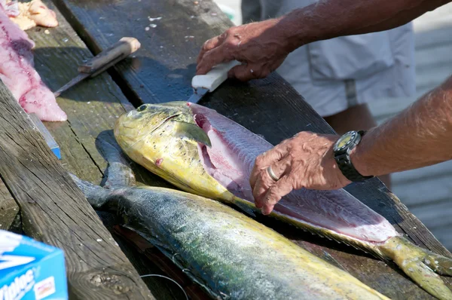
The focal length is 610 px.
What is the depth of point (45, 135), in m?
2.742
